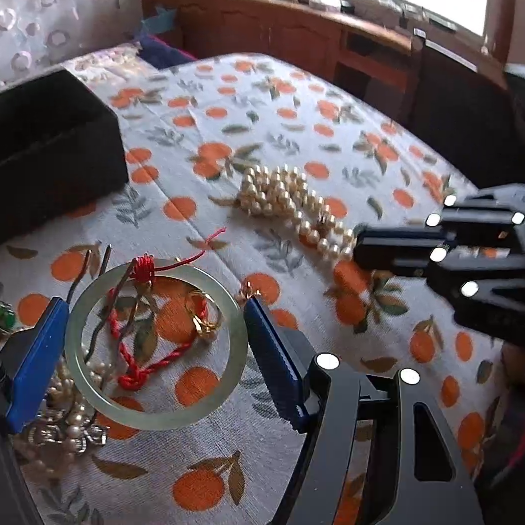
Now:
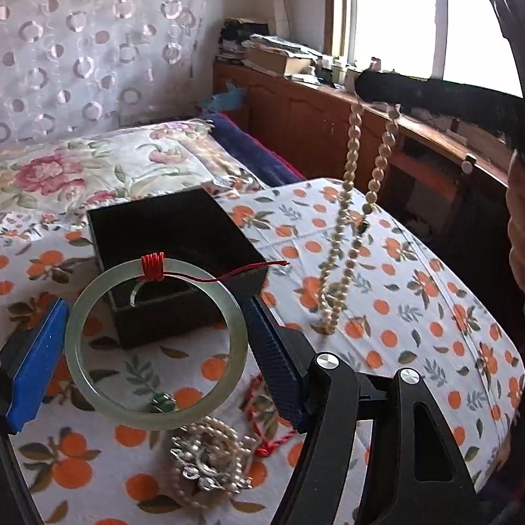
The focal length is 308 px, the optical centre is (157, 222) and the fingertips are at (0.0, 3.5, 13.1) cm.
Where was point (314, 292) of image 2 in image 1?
[216, 159]
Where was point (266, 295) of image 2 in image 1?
[146, 167]
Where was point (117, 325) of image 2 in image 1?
out of view
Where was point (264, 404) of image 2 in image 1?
[133, 308]
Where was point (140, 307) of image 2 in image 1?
out of view
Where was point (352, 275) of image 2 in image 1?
[271, 138]
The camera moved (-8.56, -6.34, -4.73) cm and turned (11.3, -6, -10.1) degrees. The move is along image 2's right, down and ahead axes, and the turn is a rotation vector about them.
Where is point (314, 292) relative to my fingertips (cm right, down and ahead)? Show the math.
Same point in image 1: (216, 159)
Lens distortion: too large to triangulate
Depth by eye ≈ 27.3 cm
Right of the camera ≈ 15.7 cm
Down from the camera ≈ 7.0 cm
Offset = (right, down, depth) − fingertips = (15.7, 7.0, 27.3) − (0.0, 3.5, 13.1) = (15.7, 3.5, 14.2) cm
Between the fingers? no
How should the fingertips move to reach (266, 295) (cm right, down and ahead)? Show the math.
Same point in image 1: (146, 167)
Lens distortion: too large to triangulate
Depth by eye ≈ 27.6 cm
Right of the camera ≈ 10.5 cm
Down from the camera ≈ 7.0 cm
Offset = (right, down, depth) − fingertips = (10.5, 7.0, 27.6) − (0.0, 3.5, 13.1) = (10.5, 3.5, 14.5) cm
Between the fingers? no
